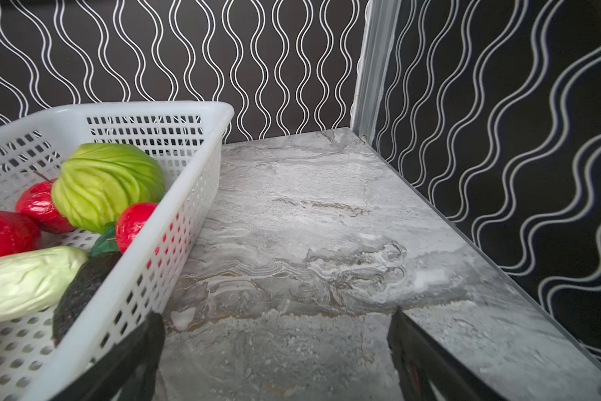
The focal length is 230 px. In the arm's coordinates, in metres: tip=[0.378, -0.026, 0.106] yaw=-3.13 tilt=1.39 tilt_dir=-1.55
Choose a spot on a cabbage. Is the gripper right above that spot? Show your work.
Cabbage: at (110, 179)
Where the gripper would land: (281, 397)
Offset right in the image ≈ -0.159 m
Offset up in the image ≈ 0.142 m
Image right, in the arm's axes = (cos(yaw), sin(yaw)) = (cos(-3.13), sin(-3.13)) = (-1.000, -0.012)
Image up, in the arm's axes = (-sin(yaw), cos(yaw)) = (0.012, -1.000)
Move = offset right · image right + offset up · image up = -0.159 · (-1.000, -0.012) + 0.142 · (0.012, -1.000) = (0.161, -0.140) m
Target = tip + move = (0.378, -0.026) + (0.161, -0.140) = (0.539, -0.166) m
Length of the move = √(0.161² + (-0.140)²) = 0.213 m
Lined up (within 0.02 m)? 0.213 ≥ 0.02, so no
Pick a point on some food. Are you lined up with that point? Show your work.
Food: at (13, 285)
Where the gripper would land: (281, 397)
Offset right in the image ≈ -0.202 m
Offset up in the image ≈ 0.057 m
Image right, in the arm's axes = (cos(yaw), sin(yaw)) = (cos(-3.13), sin(-3.13)) = (-1.000, -0.012)
Image up, in the arm's axes = (-sin(yaw), cos(yaw)) = (0.012, -1.000)
Move = offset right · image right + offset up · image up = -0.202 · (-1.000, -0.012) + 0.057 · (0.012, -1.000) = (0.203, -0.055) m
Target = tip + move = (0.378, -0.026) + (0.203, -0.055) = (0.581, -0.081) m
Length of the move = √(0.203² + (-0.055)²) = 0.210 m
Lined up (within 0.02 m)? 0.210 ≥ 0.02, so no
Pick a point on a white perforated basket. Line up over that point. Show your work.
White perforated basket: at (15, 367)
Where the gripper would land: (281, 397)
Offset right in the image ≈ -0.199 m
Offset up in the image ≈ 0.020 m
Image right, in the arm's axes = (cos(yaw), sin(yaw)) = (cos(-3.13), sin(-3.13)) = (-1.000, -0.012)
Image up, in the arm's axes = (-sin(yaw), cos(yaw)) = (0.012, -1.000)
Move = offset right · image right + offset up · image up = -0.199 · (-1.000, -0.012) + 0.020 · (0.012, -1.000) = (0.199, -0.018) m
Target = tip + move = (0.378, -0.026) + (0.199, -0.018) = (0.577, -0.044) m
Length of the move = √(0.199² + (-0.018)²) = 0.200 m
Lined up already (within 0.02 m)? 0.200 ≥ 0.02, so no
